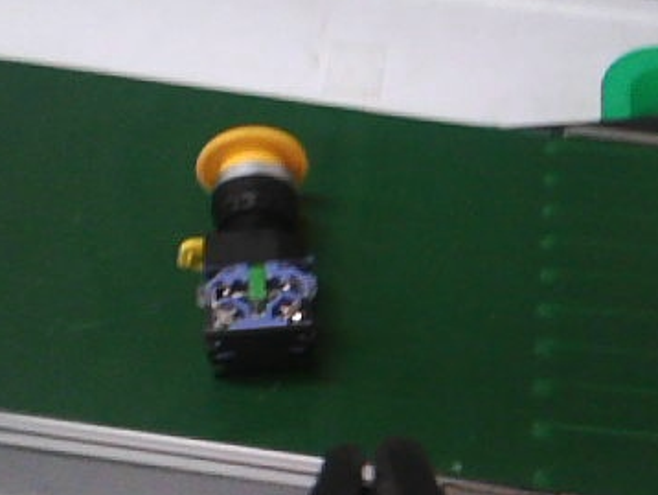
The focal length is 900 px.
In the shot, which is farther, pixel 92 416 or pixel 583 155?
pixel 583 155

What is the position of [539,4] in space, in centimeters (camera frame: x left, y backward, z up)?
(-11.9, -51.0, 13.7)

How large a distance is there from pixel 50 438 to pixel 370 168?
0.15 m

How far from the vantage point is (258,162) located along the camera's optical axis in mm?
306

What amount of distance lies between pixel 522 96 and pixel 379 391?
236 millimetres

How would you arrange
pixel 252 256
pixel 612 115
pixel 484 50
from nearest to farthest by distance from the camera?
1. pixel 252 256
2. pixel 612 115
3. pixel 484 50

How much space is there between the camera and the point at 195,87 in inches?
14.48

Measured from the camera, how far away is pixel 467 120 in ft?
1.50

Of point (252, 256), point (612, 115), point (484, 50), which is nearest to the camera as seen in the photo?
point (252, 256)

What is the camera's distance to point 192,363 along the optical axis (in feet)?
0.96

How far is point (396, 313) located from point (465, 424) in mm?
46

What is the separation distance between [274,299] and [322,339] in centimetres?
3.3

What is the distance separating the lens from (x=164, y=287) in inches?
12.21

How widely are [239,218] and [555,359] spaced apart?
0.371 feet

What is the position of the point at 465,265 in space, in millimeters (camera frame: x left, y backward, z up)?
(-48, -316, -6)

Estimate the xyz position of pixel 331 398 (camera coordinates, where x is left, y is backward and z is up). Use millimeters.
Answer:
(-1, -285, -48)

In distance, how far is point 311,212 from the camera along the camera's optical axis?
330 millimetres

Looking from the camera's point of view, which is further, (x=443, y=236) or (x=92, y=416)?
(x=443, y=236)

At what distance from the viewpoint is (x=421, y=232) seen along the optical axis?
0.33 m

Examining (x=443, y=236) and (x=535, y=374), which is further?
(x=443, y=236)

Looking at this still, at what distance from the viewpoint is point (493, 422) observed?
11.00 inches

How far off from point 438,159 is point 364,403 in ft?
0.35

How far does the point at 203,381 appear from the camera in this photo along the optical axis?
28.9cm
